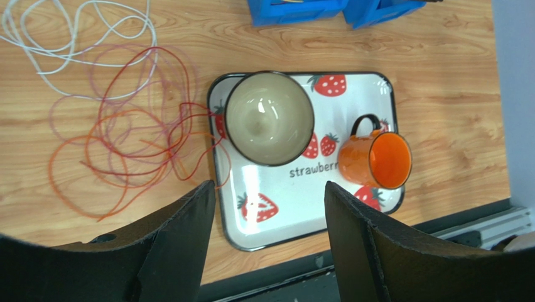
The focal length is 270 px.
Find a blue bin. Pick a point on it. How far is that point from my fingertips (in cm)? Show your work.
Where the fingertips would meet: at (269, 187), depth ≈ 14.9 cm
Blue bin: at (272, 12), depth ≈ 39.4 cm
Ahead = object depth − fingertip depth = 39.4 − 14.9 = 24.5 cm
Right of the fingertips ≈ 0.2 cm
Down from the fingertips ≈ -22.4 cm
Total distance = √(ahead² + right² + down²) = √(24.5² + 0.2² + (-22.4)²) = 33.2 cm
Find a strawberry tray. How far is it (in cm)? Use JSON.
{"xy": [270, 195], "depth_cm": 43.1}
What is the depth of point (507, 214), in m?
0.666
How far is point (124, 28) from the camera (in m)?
0.363
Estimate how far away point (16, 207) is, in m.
0.316
